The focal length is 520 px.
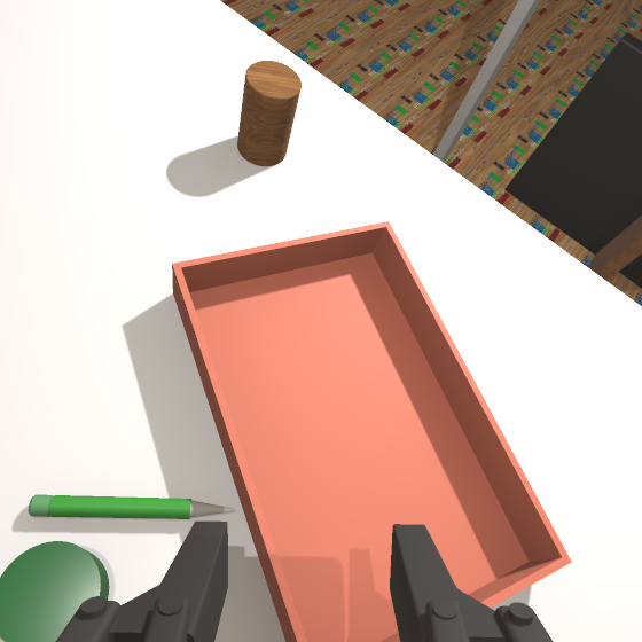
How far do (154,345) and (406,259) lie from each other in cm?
15.1

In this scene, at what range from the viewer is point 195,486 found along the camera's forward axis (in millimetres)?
251

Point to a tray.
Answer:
(354, 430)

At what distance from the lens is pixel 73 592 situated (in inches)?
7.77

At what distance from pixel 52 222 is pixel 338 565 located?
0.243 m

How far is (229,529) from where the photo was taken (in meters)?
0.246

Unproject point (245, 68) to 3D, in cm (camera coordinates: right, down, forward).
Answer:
(-5.8, -19.4, 40.1)

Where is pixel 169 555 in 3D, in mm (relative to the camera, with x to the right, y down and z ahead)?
(-68, 105, 235)

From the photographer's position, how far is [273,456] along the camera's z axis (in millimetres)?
263

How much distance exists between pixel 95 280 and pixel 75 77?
0.539 feet

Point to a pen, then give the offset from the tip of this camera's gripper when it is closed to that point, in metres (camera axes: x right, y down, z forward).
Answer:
(120, 507), offset (-0.086, 0.020, 0.092)

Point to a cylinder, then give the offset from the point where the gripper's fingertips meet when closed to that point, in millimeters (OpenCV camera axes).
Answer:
(47, 590), offset (-99, 38, 56)

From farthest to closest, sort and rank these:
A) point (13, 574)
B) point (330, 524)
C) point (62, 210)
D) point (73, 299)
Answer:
point (62, 210) > point (73, 299) > point (330, 524) > point (13, 574)

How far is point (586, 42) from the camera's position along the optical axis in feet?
7.478

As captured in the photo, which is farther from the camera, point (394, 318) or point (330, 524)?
point (394, 318)

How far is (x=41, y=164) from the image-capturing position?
0.317 metres

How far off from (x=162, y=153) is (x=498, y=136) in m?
1.734

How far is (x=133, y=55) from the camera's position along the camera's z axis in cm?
38.0

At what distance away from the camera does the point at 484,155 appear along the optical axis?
69.36 inches

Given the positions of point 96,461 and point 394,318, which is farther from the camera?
point 394,318
